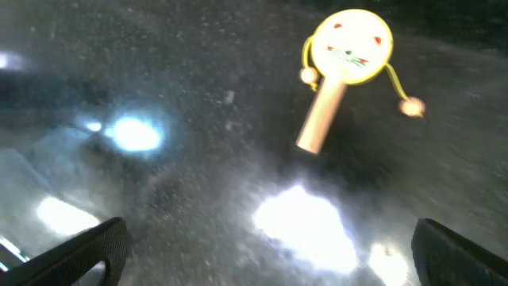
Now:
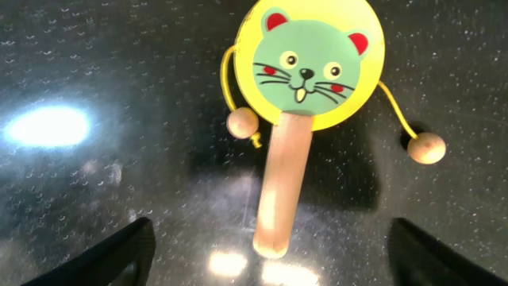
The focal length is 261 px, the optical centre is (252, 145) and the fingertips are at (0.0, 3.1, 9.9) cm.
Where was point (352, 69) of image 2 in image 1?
[373, 52]
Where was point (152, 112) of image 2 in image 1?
[261, 65]
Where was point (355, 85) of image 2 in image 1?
[373, 61]
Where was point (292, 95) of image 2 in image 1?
[340, 62]
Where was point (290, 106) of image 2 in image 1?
[336, 67]
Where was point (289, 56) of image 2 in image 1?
[342, 43]
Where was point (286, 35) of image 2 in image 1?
[342, 33]
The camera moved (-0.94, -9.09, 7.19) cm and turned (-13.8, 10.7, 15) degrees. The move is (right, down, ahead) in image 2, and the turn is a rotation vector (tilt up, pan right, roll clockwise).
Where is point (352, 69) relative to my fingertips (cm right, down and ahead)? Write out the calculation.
Match in image 1: (373, 52)
Lens distortion: small
Without the rotation = (373, 52) rotated by (13.8, -10.7, -15) degrees = (292, -43)
Parallax in y = -43 - 69 = -112 px
Pixels from centre = -43 - 145 = -188 px
Depth = (focal length · move down - pixels from centre · move ahead) / parallax = (261 · (-9.09) - (-188) · 7.19) / (-112) = (-2372.49 - (-1351.72)) / (-112) = -1020.77 / (-112) = 9.1 cm
Right of the camera = (x - centre x) · depth / focal length = (352 - 252) · 9.1 / 261 = 3.5 cm
Down from the camera = (y - centre y) · depth / focal length = (69 - 145) · 9.1 / 261 = -2.6 cm
From the fingertips = (right, down, depth) - fingertips = (3.5, -2.6, 9.1) - (0.0, 3.1, 9.9) = (3.5, -5.7, -0.8) cm
Between the fingers? no
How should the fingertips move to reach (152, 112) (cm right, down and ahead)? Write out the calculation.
Match in image 1: (261, 65)
Lens distortion: small
Without the rotation = (261, 65) rotated by (13.8, -10.7, -15) degrees = (177, -5)
Parallax in y = -5 - 112 = -117 px
Pixels from centre = -5 - 145 = -150 px
Depth = (focal length · move down - pixels from centre · move ahead) / parallax = (261 · (-9.09) - (-150) · 7.19) / (-117) = (-2372.49 - (-1078.5)) / (-117) = -1293.99 / (-117) = 11.1 cm
Right of the camera = (x - centre x) · depth / focal length = (152 - 252) · 11.1 / 261 = -4.3 cm
Down from the camera = (y - centre y) · depth / focal length = (112 - 145) · 11.1 / 261 = -1.4 cm
From the fingertips = (right, down, depth) - fingertips = (-4.3, -1.4, 11.1) - (0.0, 3.1, 9.9) = (-4.3, -4.5, 1.2) cm
Between the fingers? no
